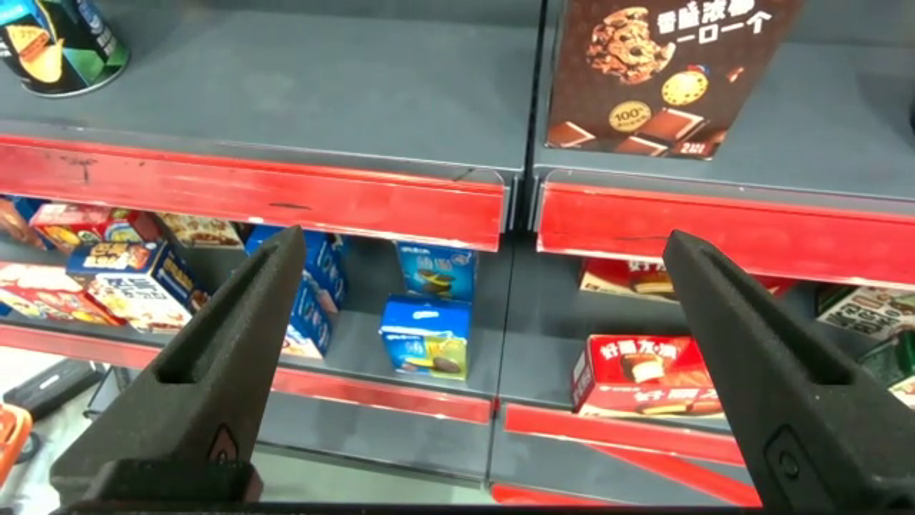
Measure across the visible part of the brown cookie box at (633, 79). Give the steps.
Real size ≈ 9.1 cm
Opposite edges: (554, 79), (759, 79)
Size in pixels = 759 - 554 = 205 px
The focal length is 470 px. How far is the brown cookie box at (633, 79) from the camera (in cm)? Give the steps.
Depth = focal length * real size / size in pixels = 470 * 9.1 / 205 = 20.9 cm
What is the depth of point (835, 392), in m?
0.075
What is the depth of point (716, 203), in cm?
24.4
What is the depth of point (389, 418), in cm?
92.8
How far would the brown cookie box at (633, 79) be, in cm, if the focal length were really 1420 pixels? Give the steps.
Depth = focal length * real size / size in pixels = 1420 * 9.1 / 205 = 63.0 cm
